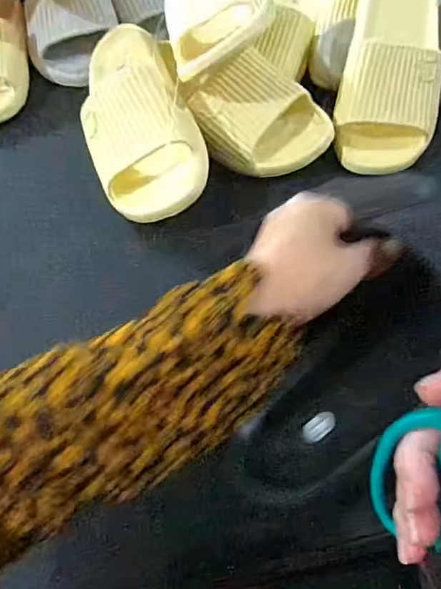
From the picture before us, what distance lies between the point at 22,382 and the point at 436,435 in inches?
7.19

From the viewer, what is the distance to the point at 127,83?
437mm

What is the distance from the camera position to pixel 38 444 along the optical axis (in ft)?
0.720

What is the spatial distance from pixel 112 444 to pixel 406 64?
43.0cm

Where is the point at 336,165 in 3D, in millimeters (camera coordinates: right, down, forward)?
(118, -131, 492)

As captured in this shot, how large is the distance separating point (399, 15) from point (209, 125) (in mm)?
236

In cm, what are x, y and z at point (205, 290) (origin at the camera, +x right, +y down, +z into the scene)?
(-0.7, -0.2, 25.6)

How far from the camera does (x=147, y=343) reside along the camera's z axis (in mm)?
242

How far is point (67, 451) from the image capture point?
0.744ft

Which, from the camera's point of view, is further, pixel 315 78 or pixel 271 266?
pixel 315 78

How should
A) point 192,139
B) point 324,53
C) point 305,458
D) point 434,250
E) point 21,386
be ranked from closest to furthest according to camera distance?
point 21,386
point 434,250
point 305,458
point 192,139
point 324,53

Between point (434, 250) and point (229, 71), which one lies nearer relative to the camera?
point (434, 250)

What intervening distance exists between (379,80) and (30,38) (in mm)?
414

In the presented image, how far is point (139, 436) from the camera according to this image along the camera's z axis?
0.246 meters

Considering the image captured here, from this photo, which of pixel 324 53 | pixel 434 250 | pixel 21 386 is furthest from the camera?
pixel 324 53

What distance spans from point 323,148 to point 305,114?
1.62 inches

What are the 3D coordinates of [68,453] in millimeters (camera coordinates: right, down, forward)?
(-67, 70, 227)

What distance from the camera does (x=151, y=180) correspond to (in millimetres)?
454

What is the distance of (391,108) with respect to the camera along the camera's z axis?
18.67 inches

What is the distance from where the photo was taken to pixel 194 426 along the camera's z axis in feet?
0.848

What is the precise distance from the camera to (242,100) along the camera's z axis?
0.470 metres

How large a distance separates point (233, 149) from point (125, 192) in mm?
111

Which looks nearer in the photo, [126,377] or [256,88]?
[126,377]
